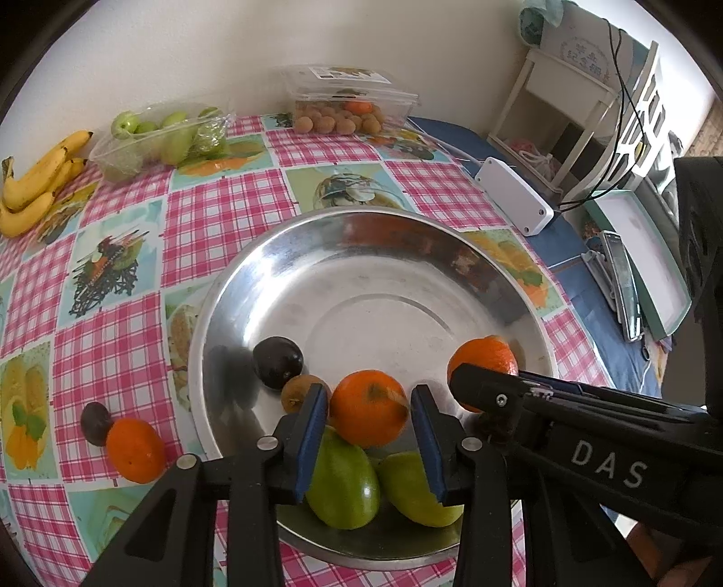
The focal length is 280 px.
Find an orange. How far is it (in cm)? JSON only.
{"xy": [367, 406], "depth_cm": 10.8}
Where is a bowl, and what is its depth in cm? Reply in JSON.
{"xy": [387, 290], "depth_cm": 20.5}
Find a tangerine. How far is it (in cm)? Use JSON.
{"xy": [490, 351], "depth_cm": 13.1}
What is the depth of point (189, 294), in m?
0.167
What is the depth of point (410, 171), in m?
0.301
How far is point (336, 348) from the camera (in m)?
0.174
